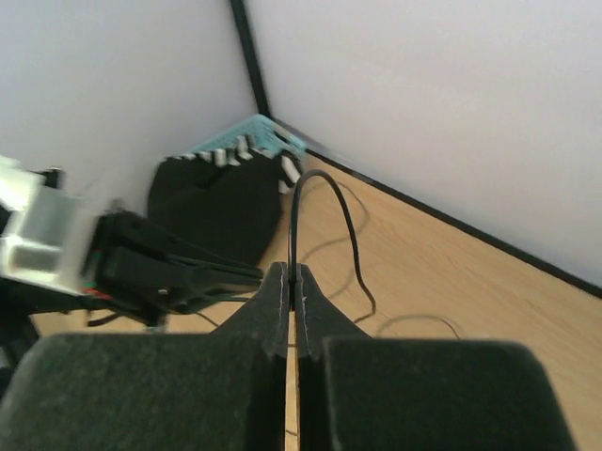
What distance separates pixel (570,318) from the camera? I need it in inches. 22.7 inches
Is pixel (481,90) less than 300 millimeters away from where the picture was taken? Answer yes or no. no
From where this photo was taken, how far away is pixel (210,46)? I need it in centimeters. 83.3 centimeters
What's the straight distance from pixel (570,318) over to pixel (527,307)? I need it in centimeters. 6.1 centimeters
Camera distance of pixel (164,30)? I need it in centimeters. 74.7 centimeters
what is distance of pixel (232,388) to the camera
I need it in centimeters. 3.3 centimeters
